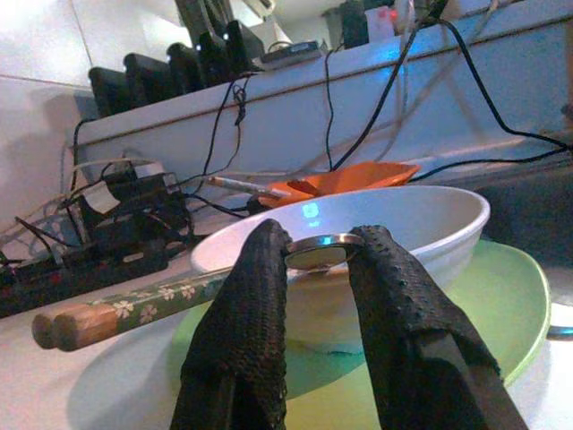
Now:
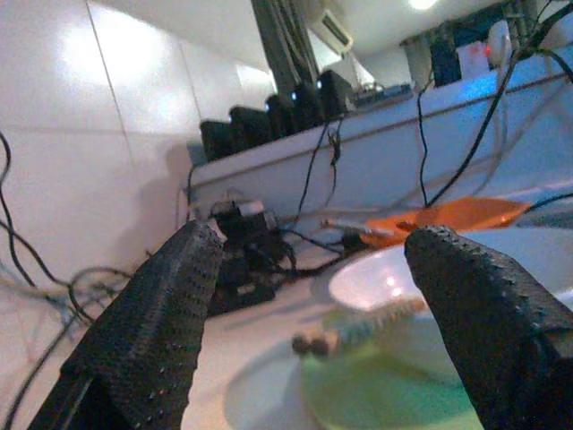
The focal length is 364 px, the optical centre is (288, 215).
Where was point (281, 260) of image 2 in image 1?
[179, 225]
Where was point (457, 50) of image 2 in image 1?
[366, 13]
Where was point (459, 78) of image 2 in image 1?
[367, 42]
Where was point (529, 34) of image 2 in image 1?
[430, 6]
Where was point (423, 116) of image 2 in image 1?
[331, 79]
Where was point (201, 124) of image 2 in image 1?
[90, 71]
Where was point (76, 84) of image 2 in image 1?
out of view
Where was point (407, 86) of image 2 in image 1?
[314, 43]
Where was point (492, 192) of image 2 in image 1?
[393, 159]
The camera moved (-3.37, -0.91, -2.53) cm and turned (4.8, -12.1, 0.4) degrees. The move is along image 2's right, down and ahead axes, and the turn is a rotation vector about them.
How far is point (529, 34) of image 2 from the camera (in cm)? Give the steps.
Same point in image 1: (430, 6)
Lens distortion: small
Corrected for the turn = (430, 6) rotated by (-4.8, 12.1, -0.4) degrees = (517, 23)
Disparity in x = 517 - 529 = -12 px
Pixels from centre = 517 - 288 = 229 px
Depth = (focal length * move right - pixels from centre * move ahead) / disparity = (364 * (-3.37) - 229 * (-2.53)) / (-12) = (-1226.68 - (-579.37)) / (-12) = -647.31 / (-12) = 53.9 cm
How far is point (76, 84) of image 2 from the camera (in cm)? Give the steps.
Same point in image 1: out of view, so can't triangulate
Estimated depth ≈ 64.1 cm
